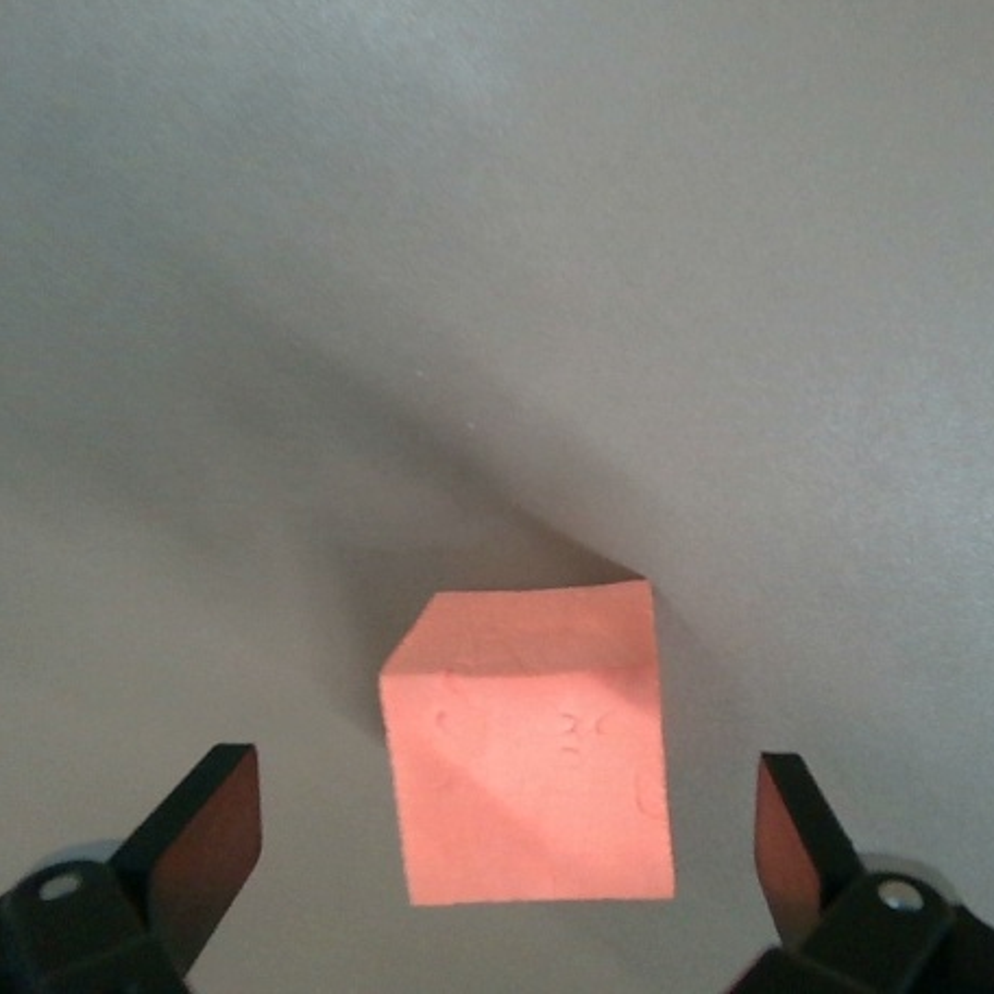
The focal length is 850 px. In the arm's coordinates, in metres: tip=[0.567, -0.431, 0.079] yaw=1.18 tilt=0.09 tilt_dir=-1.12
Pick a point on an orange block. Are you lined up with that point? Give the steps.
Orange block: pixel (519, 694)
Going straight down, the gripper lands at: (519, 756)
Error right in the image ≈ 0.001 m
Error up in the image ≈ 0.014 m
Image right, in the arm's axes = (cos(yaw), sin(yaw)) = (cos(1.18), sin(1.18)) = (0.381, 0.925)
Image up, in the arm's axes = (-sin(yaw), cos(yaw)) = (-0.925, 0.381)
Move = error right × image right + error up × image up = 0.001 × (0.381, 0.925) + 0.014 × (-0.925, 0.381) = (-0.013, 0.006) m
Target = tip + move = (0.567, -0.431) + (-0.013, 0.006) = (0.554, -0.425) m
Distance to move = √((-0.013)² + 0.006²) = 0.014 m
Lined up (within 0.02 m)? 0.014 < 0.02, so yes
